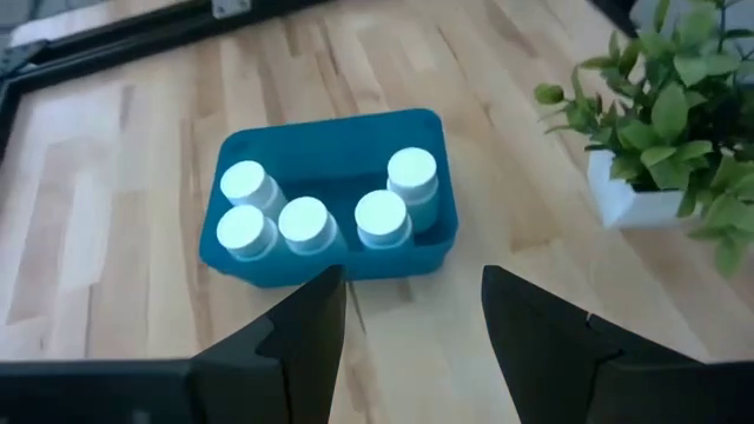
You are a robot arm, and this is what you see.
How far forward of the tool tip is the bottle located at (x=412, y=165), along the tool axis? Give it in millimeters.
~176 mm
